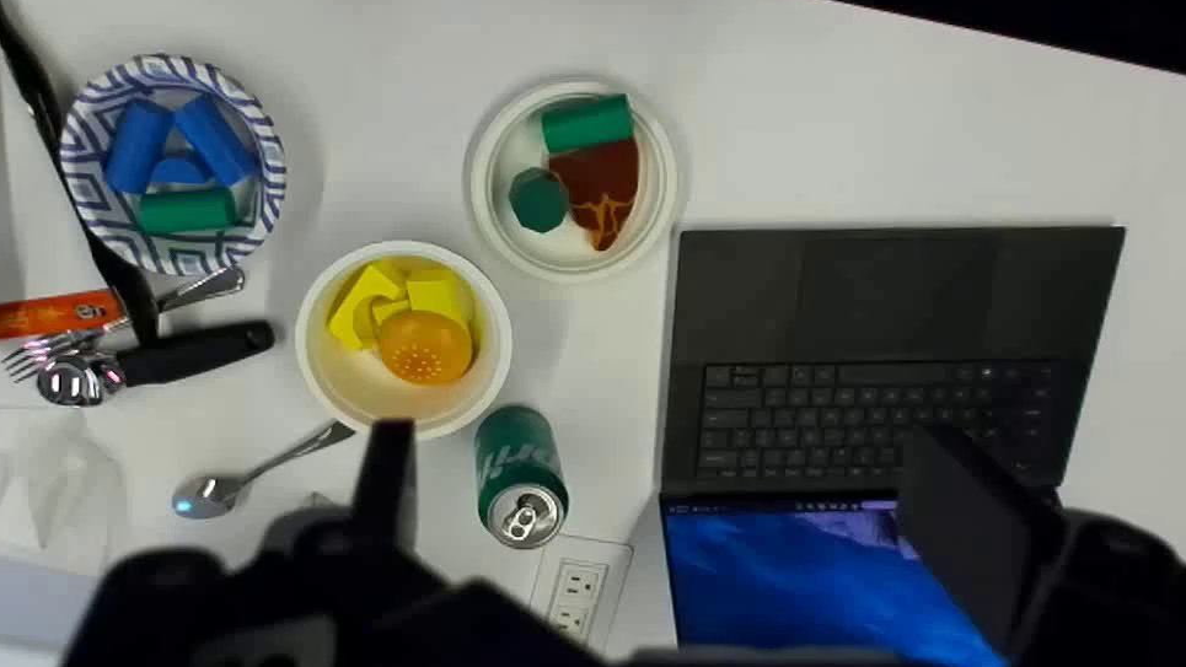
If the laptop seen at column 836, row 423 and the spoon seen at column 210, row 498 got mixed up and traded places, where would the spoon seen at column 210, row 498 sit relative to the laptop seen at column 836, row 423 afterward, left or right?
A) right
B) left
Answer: A) right
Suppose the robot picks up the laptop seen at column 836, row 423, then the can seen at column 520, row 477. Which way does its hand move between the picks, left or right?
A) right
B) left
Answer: B) left
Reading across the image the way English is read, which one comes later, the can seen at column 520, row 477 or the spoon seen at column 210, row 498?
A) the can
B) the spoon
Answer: A) the can
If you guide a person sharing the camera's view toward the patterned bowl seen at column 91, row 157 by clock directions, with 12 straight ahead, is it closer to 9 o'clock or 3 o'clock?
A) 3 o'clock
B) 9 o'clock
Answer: B) 9 o'clock
